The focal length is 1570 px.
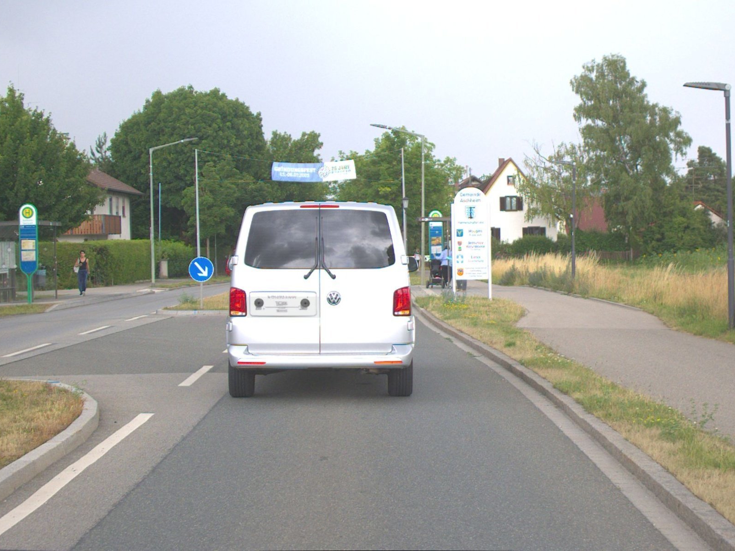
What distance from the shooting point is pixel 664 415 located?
42.5 ft

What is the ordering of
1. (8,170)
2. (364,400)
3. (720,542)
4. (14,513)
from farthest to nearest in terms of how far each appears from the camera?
(8,170), (364,400), (14,513), (720,542)

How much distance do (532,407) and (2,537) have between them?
24.6 feet

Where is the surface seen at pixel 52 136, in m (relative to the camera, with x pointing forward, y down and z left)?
(53.95, -4.74, 10.79)

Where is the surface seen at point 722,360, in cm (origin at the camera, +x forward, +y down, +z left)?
(2100, 112, -474)

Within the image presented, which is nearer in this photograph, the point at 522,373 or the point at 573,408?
the point at 573,408

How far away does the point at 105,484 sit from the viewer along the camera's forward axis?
403 inches

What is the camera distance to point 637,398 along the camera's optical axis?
14.6 m

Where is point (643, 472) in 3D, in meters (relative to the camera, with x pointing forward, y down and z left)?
(10.44, 1.30, -1.83)

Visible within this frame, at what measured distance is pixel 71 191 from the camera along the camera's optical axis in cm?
5328

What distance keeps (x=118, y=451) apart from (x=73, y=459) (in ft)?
1.85

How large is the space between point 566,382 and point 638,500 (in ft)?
22.8

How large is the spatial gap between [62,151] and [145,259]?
2098cm

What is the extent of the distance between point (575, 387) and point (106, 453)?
5.43 m

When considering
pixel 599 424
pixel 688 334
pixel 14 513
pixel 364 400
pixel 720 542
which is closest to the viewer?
pixel 720 542

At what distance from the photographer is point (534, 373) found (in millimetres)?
18220

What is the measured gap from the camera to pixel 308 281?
14910 millimetres

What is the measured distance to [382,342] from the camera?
48.9 ft

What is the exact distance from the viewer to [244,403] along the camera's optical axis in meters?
15.4

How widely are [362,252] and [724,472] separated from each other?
18.6 ft

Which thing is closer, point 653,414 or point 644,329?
point 653,414

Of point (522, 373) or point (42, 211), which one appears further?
point (42, 211)

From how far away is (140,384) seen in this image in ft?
57.7
